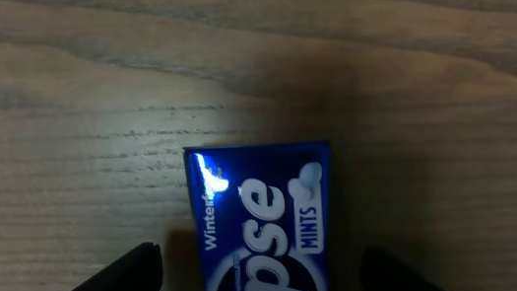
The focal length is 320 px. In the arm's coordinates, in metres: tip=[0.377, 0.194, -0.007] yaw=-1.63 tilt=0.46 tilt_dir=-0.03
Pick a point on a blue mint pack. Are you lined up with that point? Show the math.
Blue mint pack: pixel (259, 214)
Spot straight below the gripper: (266, 246)
Gap right in the picture ≈ -0.002 m
Gap up in the picture ≈ 0.015 m
Picture right, in the arm's axes = (cos(yaw), sin(yaw)) = (cos(-1.63), sin(-1.63)) = (-0.059, -0.998)
Picture up, in the arm's axes = (-sin(yaw), cos(yaw)) = (0.998, -0.059)
Move = gap right × picture right + gap up × picture up = -0.002 × (-0.059, -0.998) + 0.015 × (0.998, -0.059) = (0.015, 0.001) m
Target = tip + move = (0.377, 0.194) + (0.015, 0.001) = (0.392, 0.195) m
Distance to move = √(0.015² + 0.001²) = 0.015 m
Lined up (within 0.02 m)? 0.015 < 0.02, so yes
